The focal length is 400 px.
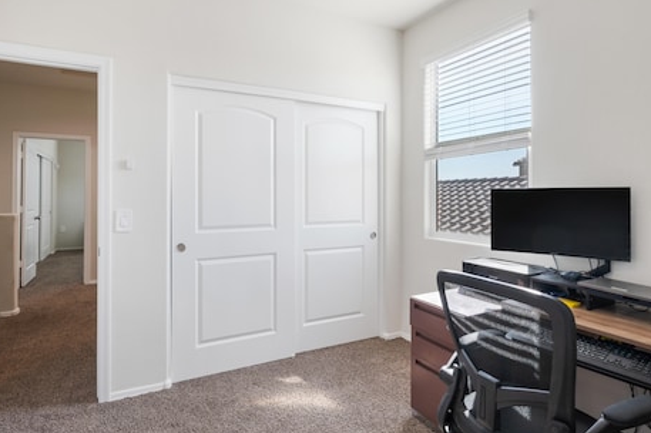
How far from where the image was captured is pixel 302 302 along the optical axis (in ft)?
10.6

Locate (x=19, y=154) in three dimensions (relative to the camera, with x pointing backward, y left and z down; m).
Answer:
(-4.63, 3.73, -0.75)

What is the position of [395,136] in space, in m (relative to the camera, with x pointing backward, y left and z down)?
(-3.55, -0.61, -0.71)

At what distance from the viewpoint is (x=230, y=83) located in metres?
2.78

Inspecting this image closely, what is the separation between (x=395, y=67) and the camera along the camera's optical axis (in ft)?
11.6

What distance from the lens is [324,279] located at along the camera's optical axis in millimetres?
3318

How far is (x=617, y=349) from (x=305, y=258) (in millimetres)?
2063

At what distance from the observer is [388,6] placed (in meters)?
3.10

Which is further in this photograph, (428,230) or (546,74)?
(428,230)

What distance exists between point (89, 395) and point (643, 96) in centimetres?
352

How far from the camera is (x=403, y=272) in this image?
362 centimetres

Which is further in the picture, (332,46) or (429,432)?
(332,46)

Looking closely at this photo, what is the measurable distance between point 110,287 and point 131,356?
1.56 ft

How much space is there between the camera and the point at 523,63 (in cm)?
261

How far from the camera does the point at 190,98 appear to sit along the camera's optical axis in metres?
2.68

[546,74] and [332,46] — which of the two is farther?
[332,46]

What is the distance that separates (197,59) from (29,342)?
108 inches

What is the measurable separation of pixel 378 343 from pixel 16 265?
3.65 meters

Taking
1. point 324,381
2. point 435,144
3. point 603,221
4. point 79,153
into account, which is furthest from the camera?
point 79,153

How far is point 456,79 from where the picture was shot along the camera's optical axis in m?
3.11

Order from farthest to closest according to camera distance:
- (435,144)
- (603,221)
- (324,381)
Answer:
(435,144), (324,381), (603,221)

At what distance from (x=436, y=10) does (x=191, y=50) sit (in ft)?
6.30

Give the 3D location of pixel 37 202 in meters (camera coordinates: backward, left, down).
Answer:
(-6.54, 4.92, -0.23)
